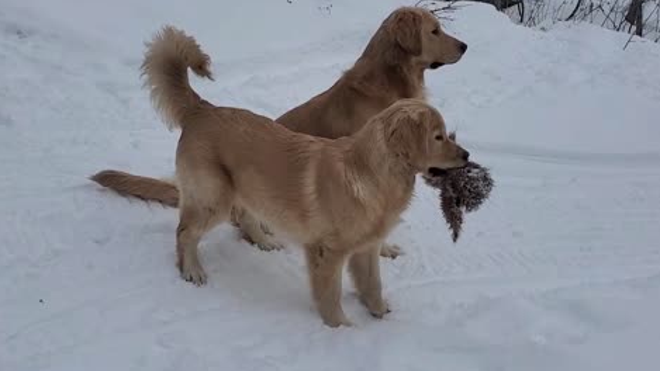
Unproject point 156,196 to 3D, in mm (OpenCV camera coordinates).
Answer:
(-1143, 69, 4896)

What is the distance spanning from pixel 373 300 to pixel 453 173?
0.84 metres

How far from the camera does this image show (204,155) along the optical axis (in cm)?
414

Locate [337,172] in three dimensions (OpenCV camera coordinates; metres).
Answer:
(0.04, -0.07, 3.89)

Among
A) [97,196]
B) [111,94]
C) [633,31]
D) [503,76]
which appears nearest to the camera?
[97,196]

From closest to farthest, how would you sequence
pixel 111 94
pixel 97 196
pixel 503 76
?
1. pixel 97 196
2. pixel 111 94
3. pixel 503 76

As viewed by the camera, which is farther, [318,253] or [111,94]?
[111,94]

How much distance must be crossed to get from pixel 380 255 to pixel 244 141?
1289mm

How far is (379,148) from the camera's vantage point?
3.78 meters

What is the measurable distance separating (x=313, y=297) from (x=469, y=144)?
3.04m

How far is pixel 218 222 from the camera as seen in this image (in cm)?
427

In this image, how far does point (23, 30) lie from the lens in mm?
7429

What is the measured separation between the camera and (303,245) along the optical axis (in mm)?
4054

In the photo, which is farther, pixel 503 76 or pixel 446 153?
pixel 503 76

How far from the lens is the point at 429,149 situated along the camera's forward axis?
375 cm

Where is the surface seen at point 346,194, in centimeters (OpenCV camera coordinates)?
(9, 5, 385)

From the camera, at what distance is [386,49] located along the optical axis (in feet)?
16.9

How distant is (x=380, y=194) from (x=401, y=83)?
1.60 m

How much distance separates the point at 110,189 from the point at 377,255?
192 cm

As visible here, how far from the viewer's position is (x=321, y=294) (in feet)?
13.0

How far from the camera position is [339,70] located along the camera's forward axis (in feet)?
26.1

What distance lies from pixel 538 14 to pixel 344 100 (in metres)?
8.47

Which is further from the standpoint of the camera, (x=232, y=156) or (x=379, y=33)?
(x=379, y=33)
